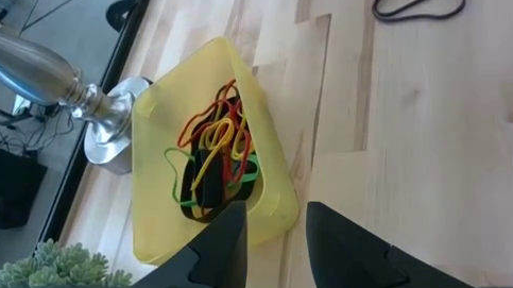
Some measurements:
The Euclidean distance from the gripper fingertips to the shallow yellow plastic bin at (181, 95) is 11.1 inches.
